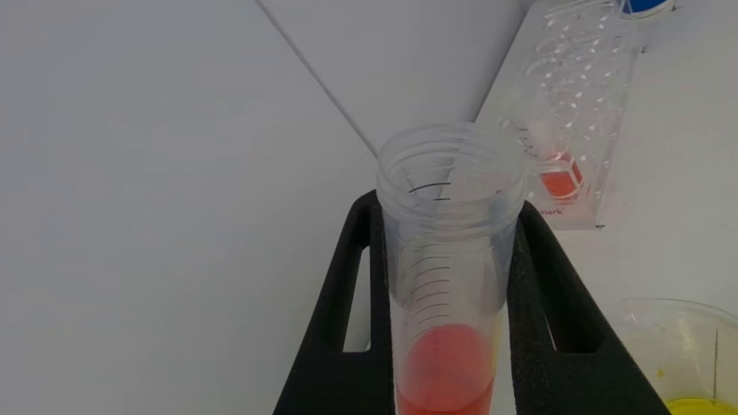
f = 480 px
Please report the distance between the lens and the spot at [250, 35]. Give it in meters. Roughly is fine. 0.36 meters
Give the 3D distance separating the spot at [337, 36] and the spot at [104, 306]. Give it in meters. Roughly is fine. 0.28 meters
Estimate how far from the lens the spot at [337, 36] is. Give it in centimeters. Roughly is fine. 42 centimeters
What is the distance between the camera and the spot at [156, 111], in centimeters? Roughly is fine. 32 centimeters
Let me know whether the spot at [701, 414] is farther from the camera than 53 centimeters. no
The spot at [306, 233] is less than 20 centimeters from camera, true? no
